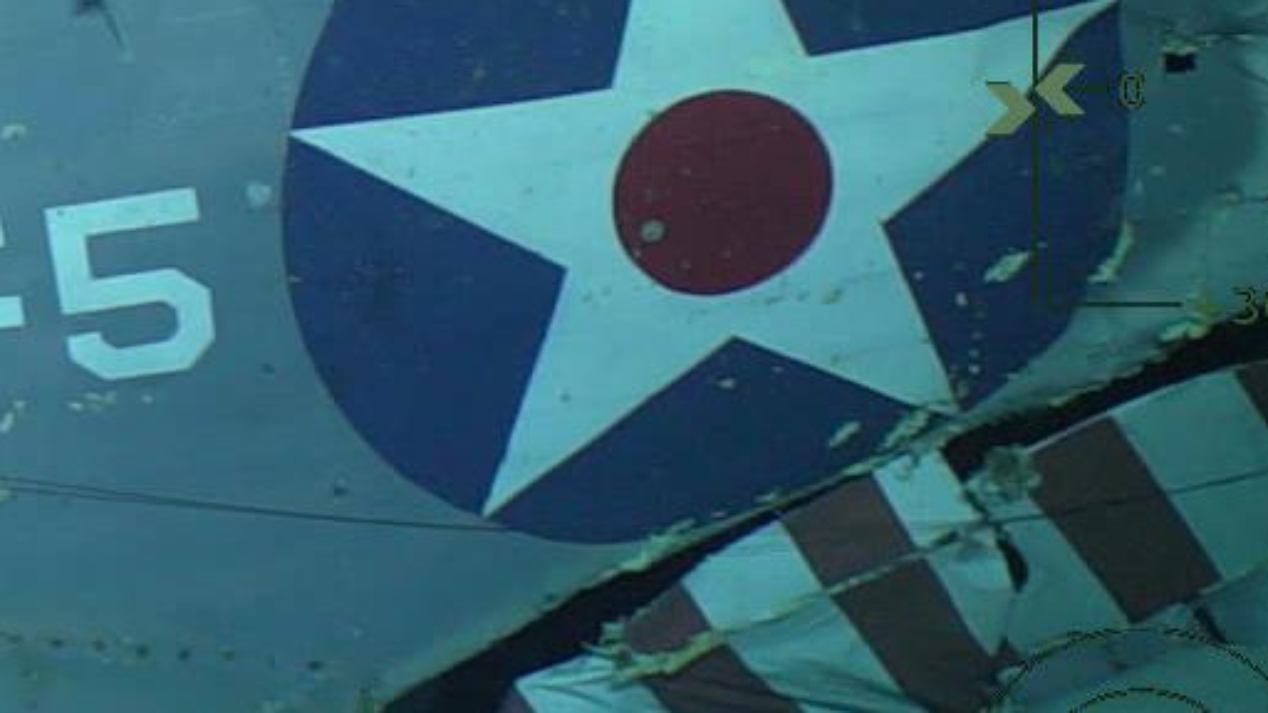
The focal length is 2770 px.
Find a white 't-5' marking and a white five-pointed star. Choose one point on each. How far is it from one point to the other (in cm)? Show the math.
White 't-5' marking: at (68, 285), depth ~ 382.3 cm
White five-pointed star: at (657, 70), depth ~ 384.5 cm
Offset in the image plane ~ 86.7 cm
Depth offset = 384.5 - 382.3 = 2.2 cm
Total distance = sqrt(offset in the image plane**2 + depth offset**2) = sqrt(86.7**2 + 2.2**2) = 86.7 cm
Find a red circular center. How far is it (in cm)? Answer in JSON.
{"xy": [721, 191], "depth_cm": 386.7}
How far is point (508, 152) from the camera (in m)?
3.845
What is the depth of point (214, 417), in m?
3.871
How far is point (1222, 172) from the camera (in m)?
3.962
